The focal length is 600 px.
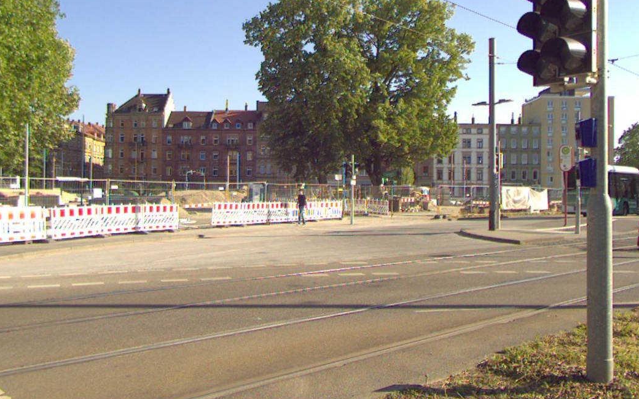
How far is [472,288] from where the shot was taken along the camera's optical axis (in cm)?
930

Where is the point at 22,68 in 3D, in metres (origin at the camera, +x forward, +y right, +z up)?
(31.25, -15.95, 6.75)

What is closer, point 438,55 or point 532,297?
point 532,297

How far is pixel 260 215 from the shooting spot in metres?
30.2

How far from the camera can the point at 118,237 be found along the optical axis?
1856 centimetres

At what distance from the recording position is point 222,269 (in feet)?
35.7

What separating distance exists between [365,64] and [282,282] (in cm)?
5063

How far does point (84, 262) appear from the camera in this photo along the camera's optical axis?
12.2 meters

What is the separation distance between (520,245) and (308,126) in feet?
122

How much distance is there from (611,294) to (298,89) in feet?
147

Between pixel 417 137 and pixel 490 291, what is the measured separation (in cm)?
4619

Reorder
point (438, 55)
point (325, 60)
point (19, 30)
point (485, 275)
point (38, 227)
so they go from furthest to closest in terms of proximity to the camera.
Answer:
point (438, 55)
point (325, 60)
point (19, 30)
point (38, 227)
point (485, 275)

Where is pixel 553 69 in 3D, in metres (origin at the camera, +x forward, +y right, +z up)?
(4.25, 1.60, 0.86)

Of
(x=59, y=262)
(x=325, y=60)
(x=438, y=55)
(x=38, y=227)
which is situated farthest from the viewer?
(x=438, y=55)

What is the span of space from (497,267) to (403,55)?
1739 inches

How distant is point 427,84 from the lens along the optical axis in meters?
53.0

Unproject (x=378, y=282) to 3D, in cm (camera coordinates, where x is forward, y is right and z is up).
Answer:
(966, 92, -126)

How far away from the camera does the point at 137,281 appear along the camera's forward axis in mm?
9348

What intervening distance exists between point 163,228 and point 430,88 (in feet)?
115

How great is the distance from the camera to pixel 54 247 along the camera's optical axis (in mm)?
15742

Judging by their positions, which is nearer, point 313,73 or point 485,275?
point 485,275

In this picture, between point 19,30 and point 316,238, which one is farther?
point 19,30

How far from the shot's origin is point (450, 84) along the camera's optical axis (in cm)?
5742
